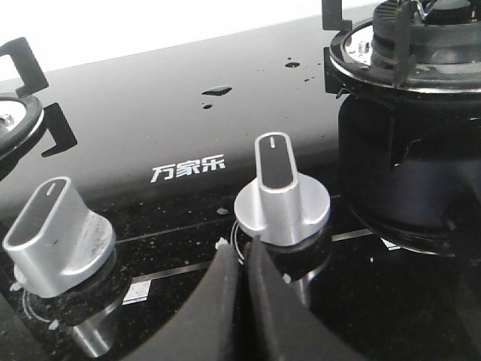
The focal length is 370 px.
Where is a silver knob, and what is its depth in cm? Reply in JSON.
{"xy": [279, 198], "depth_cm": 13.7}
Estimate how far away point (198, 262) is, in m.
0.163
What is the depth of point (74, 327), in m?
0.148
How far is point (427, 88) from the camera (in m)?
0.235
